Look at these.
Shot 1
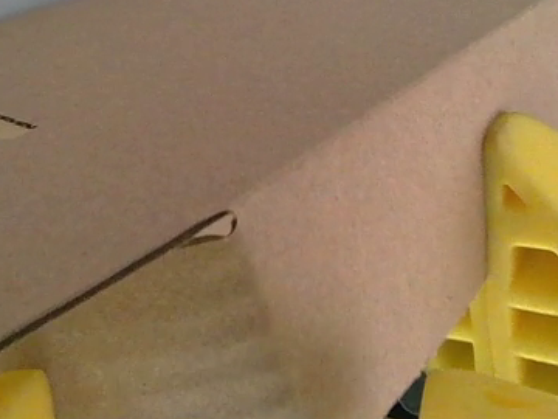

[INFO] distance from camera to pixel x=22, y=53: 15.8 cm.
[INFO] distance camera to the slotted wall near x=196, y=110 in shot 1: 10.6 cm.
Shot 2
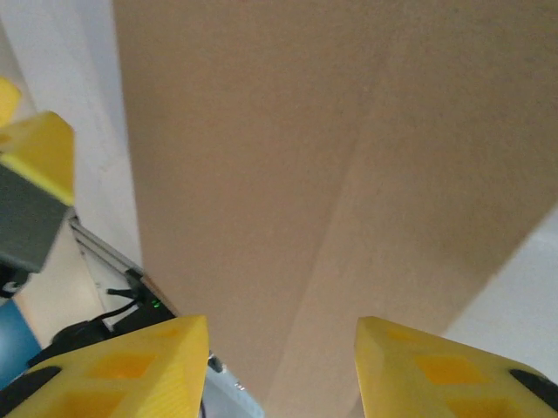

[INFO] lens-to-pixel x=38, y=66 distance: 41.5 cm.
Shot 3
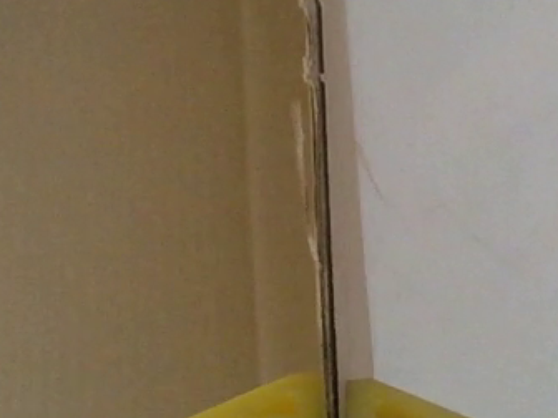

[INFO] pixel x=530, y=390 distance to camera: 27.6 cm.
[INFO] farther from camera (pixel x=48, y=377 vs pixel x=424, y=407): Pixel x=48, y=377.
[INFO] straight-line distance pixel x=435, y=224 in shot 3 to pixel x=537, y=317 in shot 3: 6.1 cm.
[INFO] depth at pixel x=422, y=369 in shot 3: 27.1 cm.
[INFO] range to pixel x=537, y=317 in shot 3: 28.2 cm.
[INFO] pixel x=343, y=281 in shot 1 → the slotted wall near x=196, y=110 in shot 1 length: 3.9 cm.
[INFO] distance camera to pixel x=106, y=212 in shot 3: 26.2 cm.
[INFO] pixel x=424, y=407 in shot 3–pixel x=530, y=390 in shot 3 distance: 22.3 cm.
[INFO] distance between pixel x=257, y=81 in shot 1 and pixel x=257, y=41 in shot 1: 2.9 cm.
